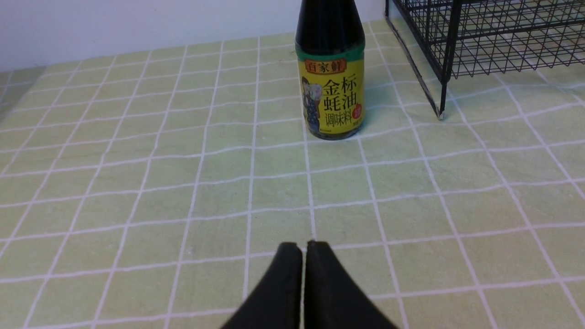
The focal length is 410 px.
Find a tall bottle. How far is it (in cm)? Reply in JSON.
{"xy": [330, 40], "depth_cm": 30.9}
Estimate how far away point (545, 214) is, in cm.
28.4
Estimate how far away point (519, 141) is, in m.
0.34
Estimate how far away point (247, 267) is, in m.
0.28
